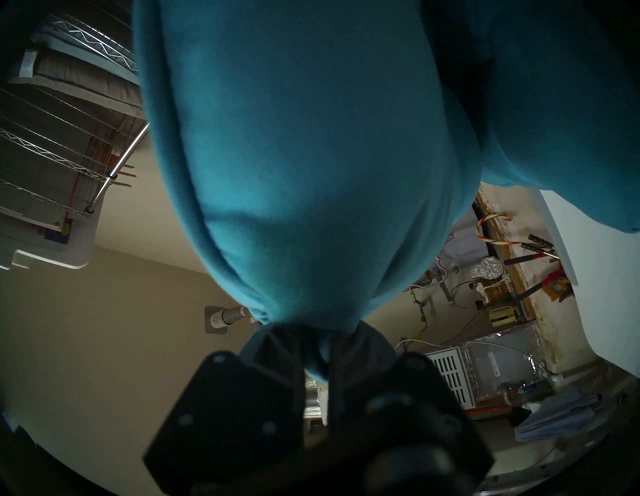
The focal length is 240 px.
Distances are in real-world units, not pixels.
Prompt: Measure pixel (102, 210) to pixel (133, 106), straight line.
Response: The distance is about 1.33 m.

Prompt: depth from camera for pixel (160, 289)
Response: Around 2.13 m.

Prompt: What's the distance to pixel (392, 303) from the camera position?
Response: About 2.24 m.

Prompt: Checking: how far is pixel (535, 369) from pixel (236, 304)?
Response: 2.77 m or so.

